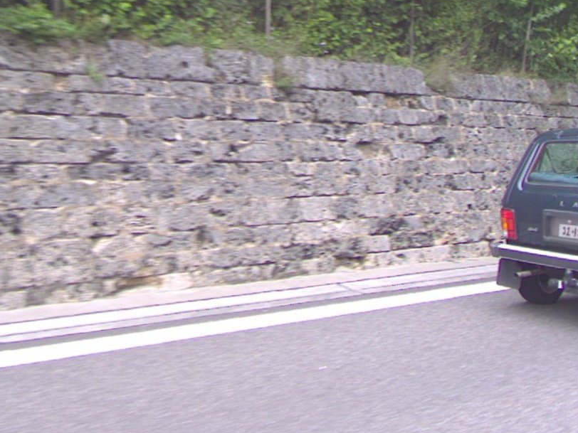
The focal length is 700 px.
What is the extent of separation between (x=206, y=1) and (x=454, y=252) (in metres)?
3.82

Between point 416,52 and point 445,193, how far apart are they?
464 centimetres

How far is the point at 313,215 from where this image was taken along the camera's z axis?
25.6ft

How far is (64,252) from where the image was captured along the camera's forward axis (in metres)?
5.79

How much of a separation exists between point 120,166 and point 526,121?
676cm

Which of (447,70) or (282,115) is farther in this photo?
(447,70)

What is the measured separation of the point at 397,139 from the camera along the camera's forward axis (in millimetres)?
8968

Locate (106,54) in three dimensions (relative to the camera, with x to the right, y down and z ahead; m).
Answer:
(-1.71, -1.47, 6.37)

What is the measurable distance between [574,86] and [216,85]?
7084 mm

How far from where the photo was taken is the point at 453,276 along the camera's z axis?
5.75m

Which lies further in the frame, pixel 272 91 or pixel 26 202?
pixel 272 91

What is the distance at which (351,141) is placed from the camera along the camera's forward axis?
27.8ft

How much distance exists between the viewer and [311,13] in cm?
848

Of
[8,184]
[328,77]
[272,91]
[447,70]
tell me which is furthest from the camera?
[447,70]

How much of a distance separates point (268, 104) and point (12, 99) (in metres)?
2.89

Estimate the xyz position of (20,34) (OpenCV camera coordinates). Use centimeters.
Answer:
(-235, -153, 579)

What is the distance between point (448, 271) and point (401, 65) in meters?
3.91

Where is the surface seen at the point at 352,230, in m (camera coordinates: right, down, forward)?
(0.67, 0.14, 8.18)

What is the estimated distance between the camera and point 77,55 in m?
6.18

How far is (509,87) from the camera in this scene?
10.8 metres

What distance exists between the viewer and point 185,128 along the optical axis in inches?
270

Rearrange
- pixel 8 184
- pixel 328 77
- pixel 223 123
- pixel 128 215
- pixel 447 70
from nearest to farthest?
pixel 8 184 < pixel 128 215 < pixel 223 123 < pixel 328 77 < pixel 447 70

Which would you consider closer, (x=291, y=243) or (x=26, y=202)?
(x=26, y=202)
